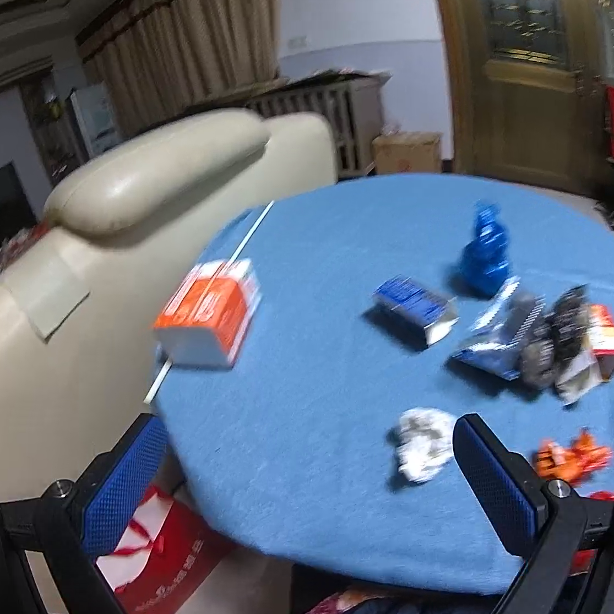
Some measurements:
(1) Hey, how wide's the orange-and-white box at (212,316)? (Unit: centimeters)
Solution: 10.1
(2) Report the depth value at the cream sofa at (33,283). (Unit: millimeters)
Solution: 376
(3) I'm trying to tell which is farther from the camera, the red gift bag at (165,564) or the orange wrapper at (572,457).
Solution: red gift bag
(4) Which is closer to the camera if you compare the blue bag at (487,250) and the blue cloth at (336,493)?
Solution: blue cloth
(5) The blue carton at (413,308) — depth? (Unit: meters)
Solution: 0.355
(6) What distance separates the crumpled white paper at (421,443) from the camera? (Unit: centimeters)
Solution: 25.4
